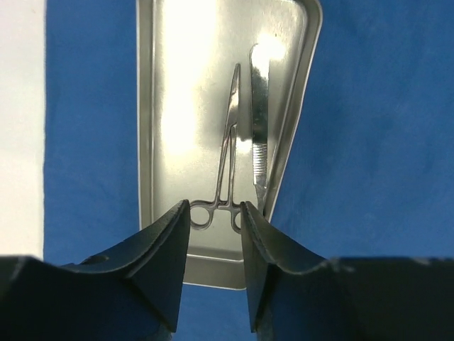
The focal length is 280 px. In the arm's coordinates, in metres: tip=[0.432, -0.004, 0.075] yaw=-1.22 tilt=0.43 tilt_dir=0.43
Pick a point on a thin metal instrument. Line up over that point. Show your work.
Thin metal instrument: at (228, 205)
Going straight down, the gripper lands at: (222, 163)
Offset right in the picture ≈ 0.005 m
Offset up in the picture ≈ -0.036 m
Picture right, in the arm's axes = (cos(yaw), sin(yaw)) = (cos(-1.22), sin(-1.22)) = (0.344, -0.939)
Picture up, in the arm's axes = (-sin(yaw), cos(yaw)) = (0.939, 0.344)
Move = offset right × picture right + offset up × picture up = 0.005 × (0.344, -0.939) + (-0.036) × (0.939, 0.344) = (-0.032, -0.017) m
Goal = tip + move = (0.432, -0.004) + (-0.032, -0.017) = (0.400, -0.021) m
Length of the move = √((-0.032)² + (-0.017)²) = 0.036 m
Lined up before the move (within 0.02 m)? 0.036 ≥ 0.02, so no
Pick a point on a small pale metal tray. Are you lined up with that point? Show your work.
Small pale metal tray: at (193, 42)
Going straight down, the gripper lands at: (222, 163)
Offset right in the picture ≈ -0.017 m
Offset up in the picture ≈ 0.079 m
Picture right, in the arm's axes = (cos(yaw), sin(yaw)) = (cos(-1.22), sin(-1.22)) = (0.344, -0.939)
Picture up, in the arm's axes = (-sin(yaw), cos(yaw)) = (0.939, 0.344)
Move = offset right × picture right + offset up × picture up = -0.017 × (0.344, -0.939) + 0.079 × (0.939, 0.344) = (0.068, 0.043) m
Goal = tip + move = (0.432, -0.004) + (0.068, 0.043) = (0.500, 0.039) m
Length of the move = √(0.068² + 0.043²) = 0.080 m
Lined up (within 0.02 m)? 0.080 ≥ 0.02, so no
